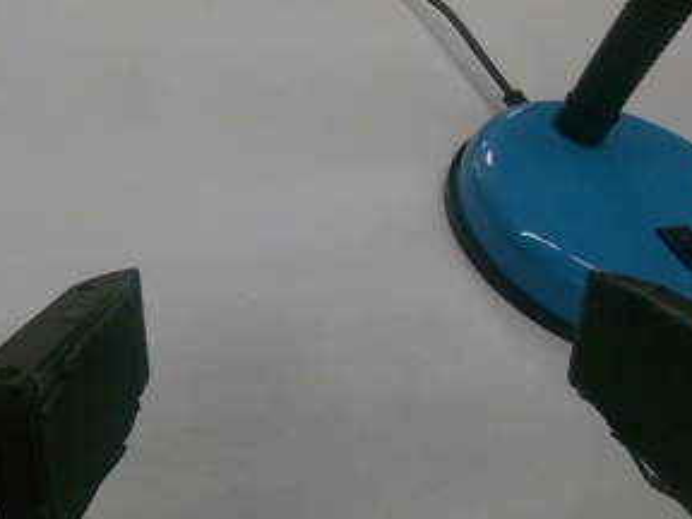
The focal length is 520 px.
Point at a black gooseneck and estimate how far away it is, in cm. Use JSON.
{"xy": [623, 56], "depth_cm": 20.5}
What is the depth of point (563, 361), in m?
0.187
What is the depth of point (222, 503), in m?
0.141
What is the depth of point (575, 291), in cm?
18.5
